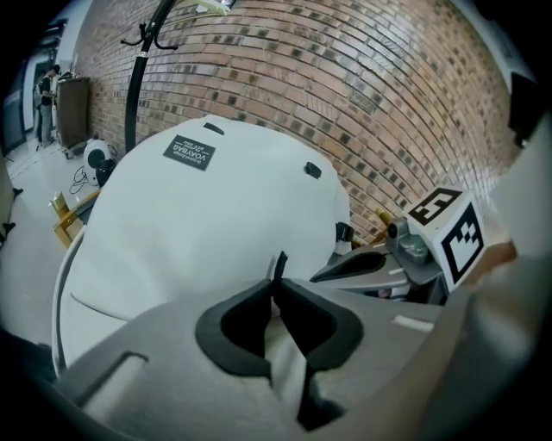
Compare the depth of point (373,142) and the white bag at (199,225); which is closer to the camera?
white bag at (199,225)
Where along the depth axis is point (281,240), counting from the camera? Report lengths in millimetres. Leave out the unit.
126
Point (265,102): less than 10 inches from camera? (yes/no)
no
